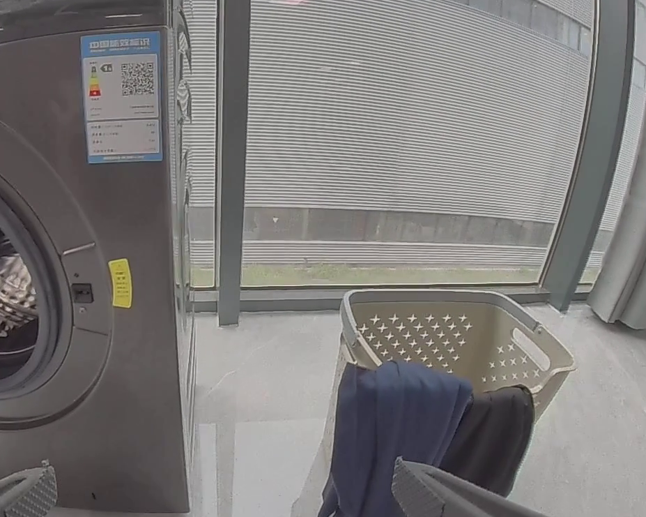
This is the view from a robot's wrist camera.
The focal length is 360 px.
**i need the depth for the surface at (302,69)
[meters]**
approx. 1.037 meters

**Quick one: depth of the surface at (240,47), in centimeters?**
approx. 82.0 centimeters

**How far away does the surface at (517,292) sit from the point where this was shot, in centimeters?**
approx. 161.5 centimeters

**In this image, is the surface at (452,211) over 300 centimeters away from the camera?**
no

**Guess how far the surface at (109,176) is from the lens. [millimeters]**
approx. 280 millimeters

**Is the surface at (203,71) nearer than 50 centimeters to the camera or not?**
no

